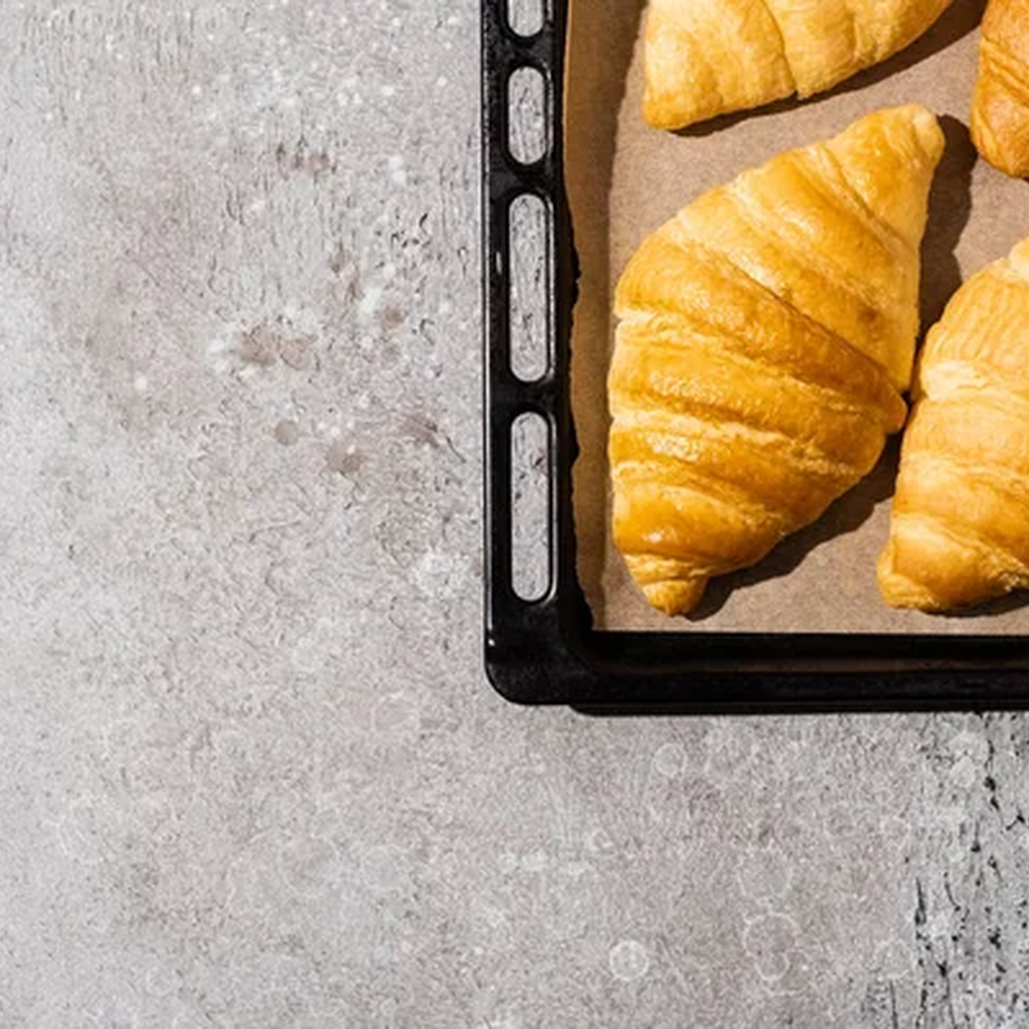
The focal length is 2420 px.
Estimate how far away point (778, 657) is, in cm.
55.9
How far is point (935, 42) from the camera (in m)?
0.579
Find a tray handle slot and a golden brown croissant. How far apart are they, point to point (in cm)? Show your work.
Tray handle slot: at (531, 508), depth ≈ 58.4 cm
Golden brown croissant: at (767, 353), depth ≈ 54.1 cm
Difference in the image plane ≈ 6.5 cm
Depth difference = 58.4 - 54.1 = 4.3 cm
Distance = √(difference in the image plane² + depth difference²) = √(6.5² + 4.3²) = 7.8 cm
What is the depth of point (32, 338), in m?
0.600
